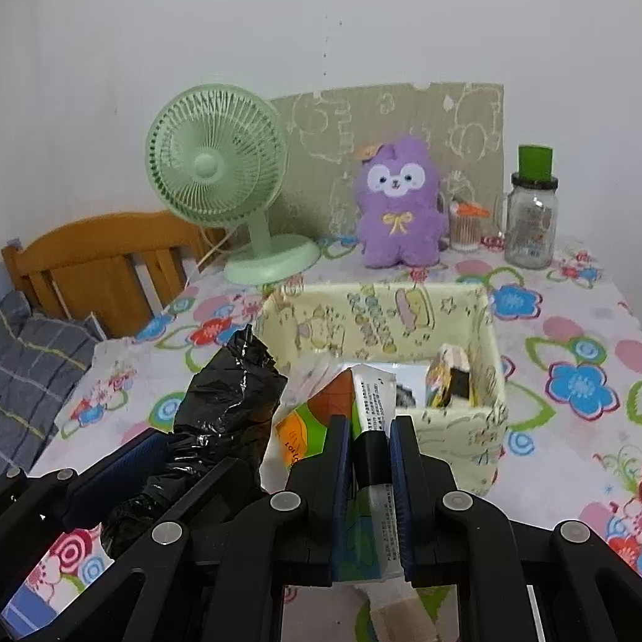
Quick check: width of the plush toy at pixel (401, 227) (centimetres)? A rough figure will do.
Approximately 13 cm.
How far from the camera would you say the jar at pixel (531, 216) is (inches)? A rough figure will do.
20 in, roughly.
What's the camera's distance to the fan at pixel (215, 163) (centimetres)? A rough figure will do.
About 44 cm from the camera.
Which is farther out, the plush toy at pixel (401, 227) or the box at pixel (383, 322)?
The plush toy, it's more distant.
